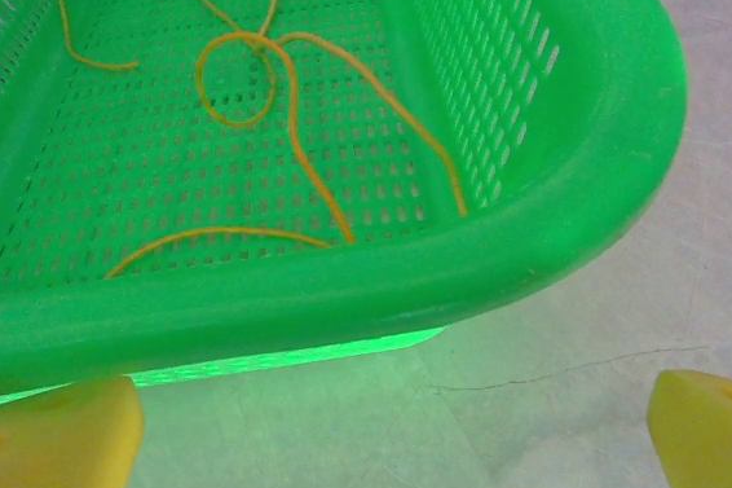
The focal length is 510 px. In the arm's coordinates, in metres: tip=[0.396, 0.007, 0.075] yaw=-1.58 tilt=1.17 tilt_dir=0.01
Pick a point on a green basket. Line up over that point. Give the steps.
Green basket: at (493, 9)
Where the gripper would land: (393, 400)
Gap right in the image ≈ 0.034 m
Gap up in the image ≈ 0.119 m
Image right, in the arm's axes = (cos(yaw), sin(yaw)) = (cos(-1.58), sin(-1.58)) = (-0.009, -1.000)
Image up, in the arm's axes = (-sin(yaw), cos(yaw)) = (1.000, -0.009)
Move = gap right × image right + gap up × image up = 0.034 × (-0.009, -1.000) + 0.119 × (1.000, -0.009) = (0.119, -0.035) m
Target = tip + move = (0.396, 0.007) + (0.119, -0.035) = (0.515, -0.028) m
Distance to move = √(0.119² + (-0.035)²) = 0.124 m
Lined up before moving (within 0.02 m)? 0.124 ≥ 0.02, so no
